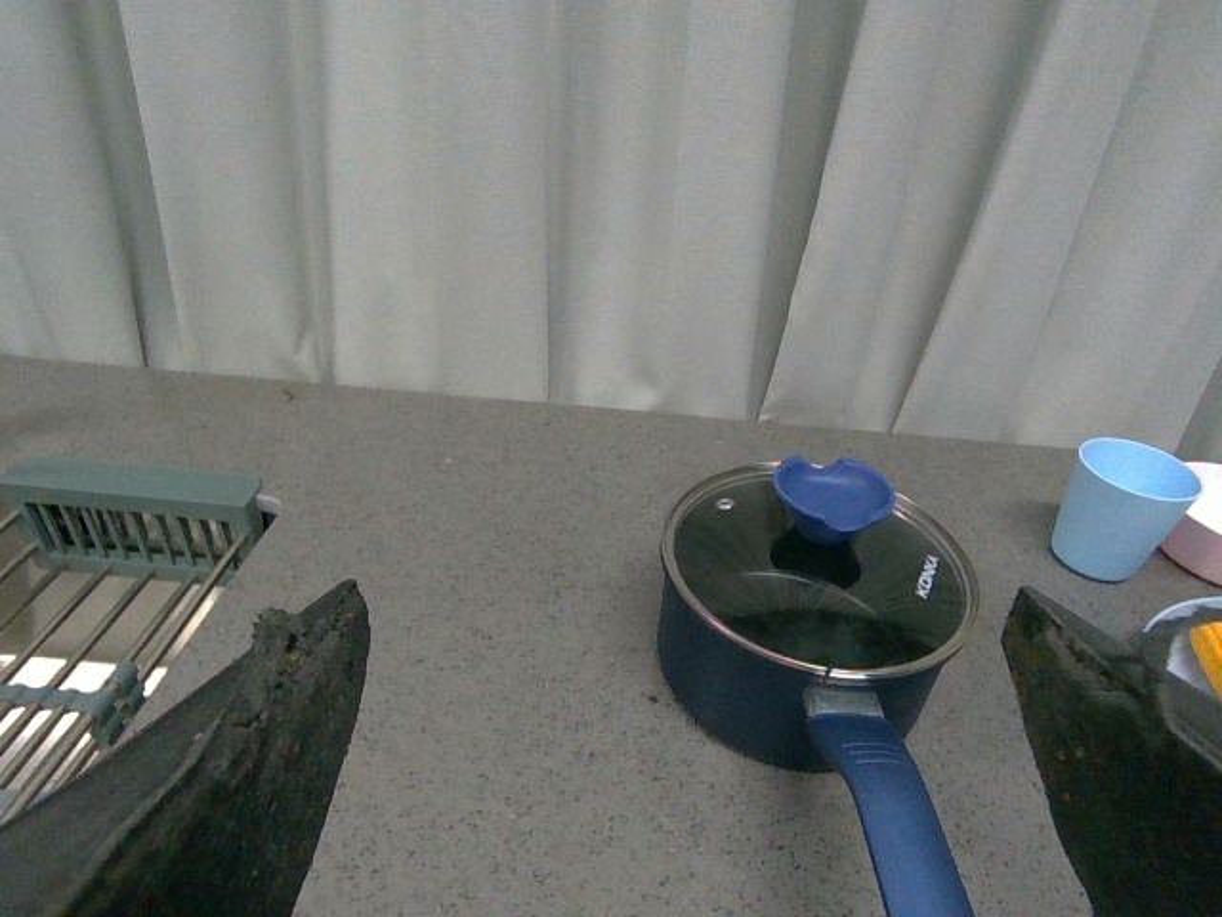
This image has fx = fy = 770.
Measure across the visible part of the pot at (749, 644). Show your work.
Physical span ≈ 13.8 cm
Edges: (668, 683), (929, 688)
Apparent span = √((929 - 668)² + (688 - 683)²) = 261 px
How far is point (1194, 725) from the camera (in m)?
0.073
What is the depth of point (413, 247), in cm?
65.1
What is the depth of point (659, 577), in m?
0.531
